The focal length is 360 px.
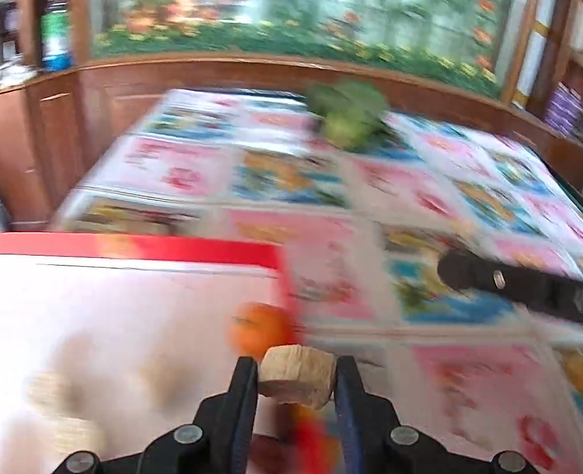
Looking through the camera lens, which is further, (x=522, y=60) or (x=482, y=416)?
(x=522, y=60)

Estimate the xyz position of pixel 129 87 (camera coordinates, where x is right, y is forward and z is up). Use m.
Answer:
(-0.609, 1.191, 0.584)

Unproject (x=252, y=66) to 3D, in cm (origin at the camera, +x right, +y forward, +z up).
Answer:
(-13.9, 118.6, 61.8)

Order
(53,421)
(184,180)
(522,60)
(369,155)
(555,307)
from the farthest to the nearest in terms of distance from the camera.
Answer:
(522,60)
(369,155)
(184,180)
(53,421)
(555,307)

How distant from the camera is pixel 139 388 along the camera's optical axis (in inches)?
7.00

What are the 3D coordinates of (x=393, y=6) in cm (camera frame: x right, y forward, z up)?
(39.0, 116.4, 92.0)

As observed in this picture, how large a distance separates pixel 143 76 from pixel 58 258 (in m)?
1.18

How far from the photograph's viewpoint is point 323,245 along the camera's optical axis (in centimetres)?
31.5

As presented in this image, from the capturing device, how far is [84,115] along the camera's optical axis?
48.16 inches

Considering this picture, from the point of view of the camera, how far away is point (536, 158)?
64.1 cm

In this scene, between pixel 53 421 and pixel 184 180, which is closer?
pixel 53 421

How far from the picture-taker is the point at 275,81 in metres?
1.23

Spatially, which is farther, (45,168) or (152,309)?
(45,168)

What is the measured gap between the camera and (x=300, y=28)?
1203mm

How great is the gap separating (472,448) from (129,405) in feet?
0.68

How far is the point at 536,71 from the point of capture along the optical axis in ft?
4.29

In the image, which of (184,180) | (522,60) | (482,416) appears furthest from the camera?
(522,60)

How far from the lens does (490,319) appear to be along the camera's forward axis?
0.876 feet

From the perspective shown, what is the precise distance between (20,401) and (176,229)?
0.20m

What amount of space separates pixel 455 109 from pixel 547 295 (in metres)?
1.46

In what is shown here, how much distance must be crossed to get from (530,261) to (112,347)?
413mm

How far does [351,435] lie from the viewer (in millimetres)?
77

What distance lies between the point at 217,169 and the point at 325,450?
322 millimetres
